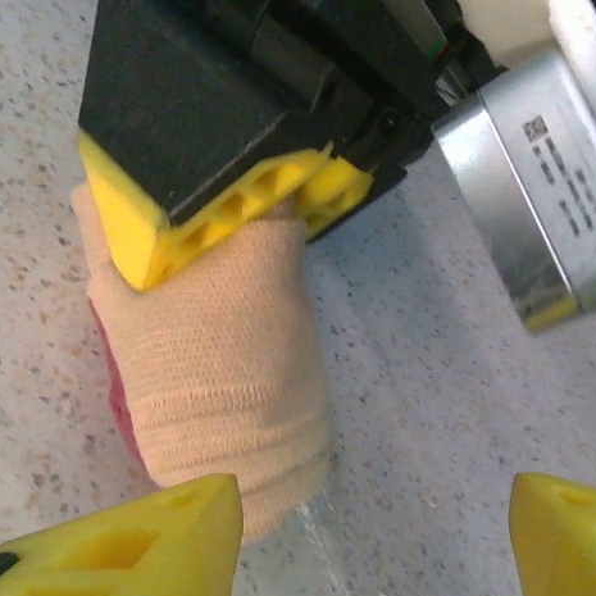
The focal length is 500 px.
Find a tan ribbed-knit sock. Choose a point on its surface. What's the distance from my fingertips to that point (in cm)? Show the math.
Where the fingertips would meet: pixel (375, 499), depth ≈ 9.3 cm
Tan ribbed-knit sock: pixel (214, 349), depth ≈ 11.9 cm
Forward = object depth - fingertip depth = 11.9 - 9.3 = 2.6 cm
Right of the fingertips ≈ -3.8 cm
Down from the fingertips ≈ -2.6 cm
Total distance = √(forward² + right² + down²) = √(2.6² + (-3.8)² + (-2.6)²) = 5.3 cm
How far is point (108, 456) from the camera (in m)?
0.148
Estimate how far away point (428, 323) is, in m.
0.255
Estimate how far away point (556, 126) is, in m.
0.083
